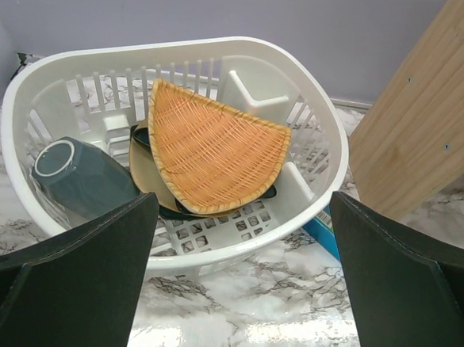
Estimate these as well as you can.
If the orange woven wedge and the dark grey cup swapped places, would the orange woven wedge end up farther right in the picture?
No.

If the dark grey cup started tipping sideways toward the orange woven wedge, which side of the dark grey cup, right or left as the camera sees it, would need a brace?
Right.

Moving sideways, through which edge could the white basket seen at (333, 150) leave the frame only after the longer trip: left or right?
Left.

